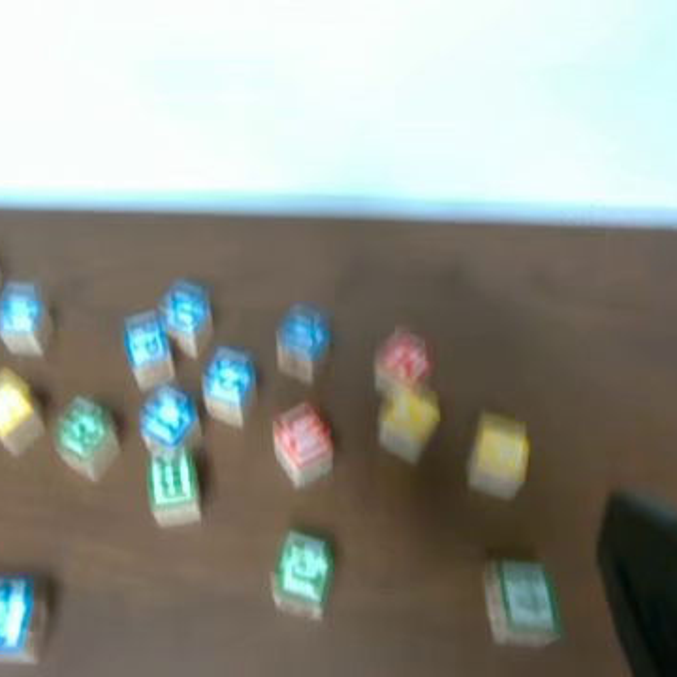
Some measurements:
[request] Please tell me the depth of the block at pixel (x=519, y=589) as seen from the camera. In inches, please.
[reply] 13.9 inches
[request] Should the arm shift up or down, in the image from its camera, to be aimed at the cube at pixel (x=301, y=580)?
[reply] down
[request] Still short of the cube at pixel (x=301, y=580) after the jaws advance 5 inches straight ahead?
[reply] yes
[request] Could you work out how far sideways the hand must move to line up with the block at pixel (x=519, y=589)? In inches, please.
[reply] right by 5.7 inches
